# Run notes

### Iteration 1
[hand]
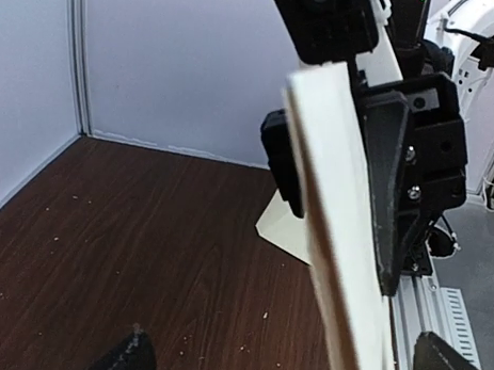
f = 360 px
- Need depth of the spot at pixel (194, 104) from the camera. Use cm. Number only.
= 78.2
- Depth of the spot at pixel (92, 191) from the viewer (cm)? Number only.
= 65.1
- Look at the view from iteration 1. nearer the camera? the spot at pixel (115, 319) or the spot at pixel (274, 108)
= spot at pixel (115, 319)
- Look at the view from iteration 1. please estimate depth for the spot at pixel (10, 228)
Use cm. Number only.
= 54.0

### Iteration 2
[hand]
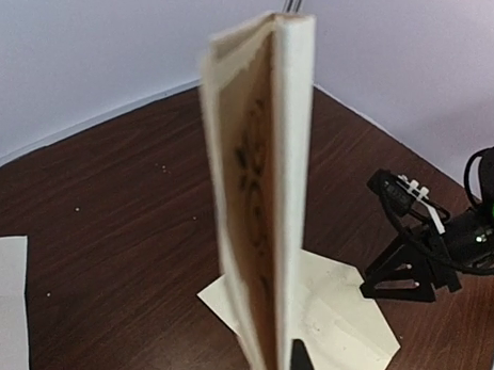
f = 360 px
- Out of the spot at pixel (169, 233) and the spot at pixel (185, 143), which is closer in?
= spot at pixel (169, 233)
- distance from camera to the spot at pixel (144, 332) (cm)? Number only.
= 34.4
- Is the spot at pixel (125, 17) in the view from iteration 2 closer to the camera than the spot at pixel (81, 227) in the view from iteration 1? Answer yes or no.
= yes

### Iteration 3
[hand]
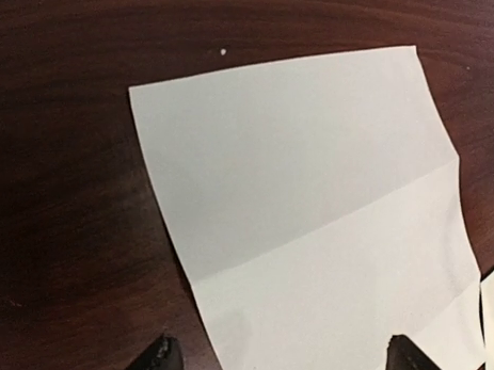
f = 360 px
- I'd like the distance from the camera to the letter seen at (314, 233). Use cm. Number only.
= 16.8
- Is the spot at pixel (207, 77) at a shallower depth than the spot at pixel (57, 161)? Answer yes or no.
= no
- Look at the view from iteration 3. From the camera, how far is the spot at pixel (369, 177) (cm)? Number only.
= 18.5
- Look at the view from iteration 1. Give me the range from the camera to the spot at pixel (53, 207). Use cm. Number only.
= 60.1
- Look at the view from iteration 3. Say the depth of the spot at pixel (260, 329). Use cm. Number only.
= 15.3
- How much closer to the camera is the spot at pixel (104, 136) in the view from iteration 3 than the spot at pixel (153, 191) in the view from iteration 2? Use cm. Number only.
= 34.9
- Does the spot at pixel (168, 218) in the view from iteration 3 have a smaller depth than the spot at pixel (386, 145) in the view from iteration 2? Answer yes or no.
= yes
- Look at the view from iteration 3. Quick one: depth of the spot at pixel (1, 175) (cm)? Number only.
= 11.6
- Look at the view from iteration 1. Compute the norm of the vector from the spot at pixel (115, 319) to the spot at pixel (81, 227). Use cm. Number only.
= 20.0
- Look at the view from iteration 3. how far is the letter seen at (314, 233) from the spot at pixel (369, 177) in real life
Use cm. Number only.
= 4.6
